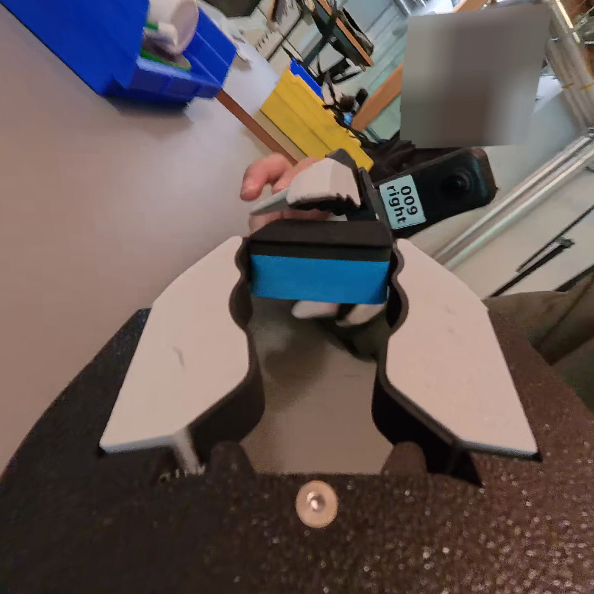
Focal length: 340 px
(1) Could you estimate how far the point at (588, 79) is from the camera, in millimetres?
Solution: Roughly 2700 millimetres from the viewpoint.
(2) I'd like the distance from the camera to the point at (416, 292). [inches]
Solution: Somewhere near 3.7 inches.
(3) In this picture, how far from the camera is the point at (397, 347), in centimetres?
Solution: Maybe 7.9 centimetres.
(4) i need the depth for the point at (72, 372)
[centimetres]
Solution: Looks like 16.8 centimetres.
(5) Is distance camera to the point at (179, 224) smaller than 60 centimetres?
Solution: yes
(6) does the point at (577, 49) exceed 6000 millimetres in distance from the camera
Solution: no
